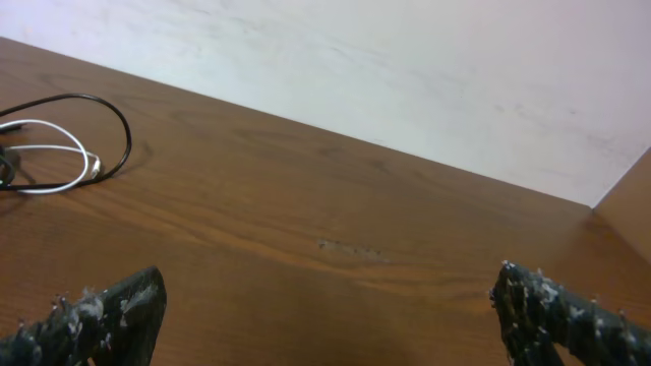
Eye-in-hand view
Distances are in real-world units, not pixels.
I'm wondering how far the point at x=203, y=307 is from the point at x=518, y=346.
23 cm
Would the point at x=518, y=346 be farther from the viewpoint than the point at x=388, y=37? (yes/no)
no
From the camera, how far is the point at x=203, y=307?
26 cm
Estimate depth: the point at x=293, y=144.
52 cm
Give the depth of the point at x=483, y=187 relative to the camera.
57 cm
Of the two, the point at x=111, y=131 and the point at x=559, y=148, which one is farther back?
the point at x=559, y=148
